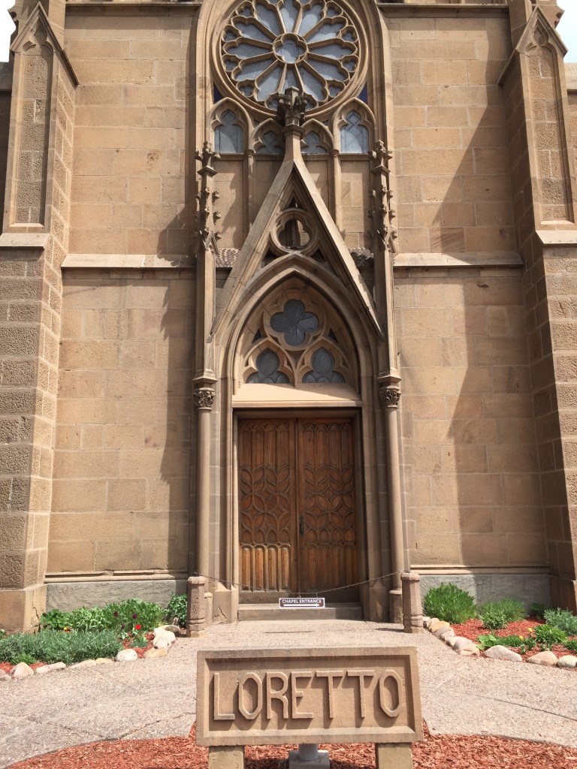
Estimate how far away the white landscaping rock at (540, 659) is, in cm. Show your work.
Opposite edges: (526, 659), (556, 664)
Real size ≈ 32.9 cm
Apparent size = sqrt((556 - 526)^2 + (664 - 659)^2) = 30 px
Focal length ≈ 640 px
Depth = focal length * real size / apparent size = 640 * 32.9 / 30 = 701.9 cm
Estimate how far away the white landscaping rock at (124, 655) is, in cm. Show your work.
Opposite edges: (114, 659), (138, 657)
Real size ≈ 26.0 cm
Apparent size = sqrt((138 - 114)^2 + (659 - 657)^2) = 24 px
Depth = focal length * real size / apparent size = 640 * 26.0 / 24 = 693.3 cm
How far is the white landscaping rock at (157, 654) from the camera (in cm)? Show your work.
Opposite edges: (144, 654), (168, 652)
Real size ≈ 26.5 cm
Apparent size = sqrt((168 - 144)^2 + (654 - 652)^2) = 24 px
Depth = focal length * real size / apparent size = 640 * 26.5 / 24 = 706.7 cm
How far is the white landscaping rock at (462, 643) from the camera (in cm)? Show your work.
Opposite edges: (450, 646), (470, 639)
Real size ≈ 23.5 cm
Apparent size = sqrt((470 - 450)^2 + (646 - 639)^2) = 21 px
Depth = focal length * real size / apparent size = 640 * 23.5 / 21 = 716.2 cm
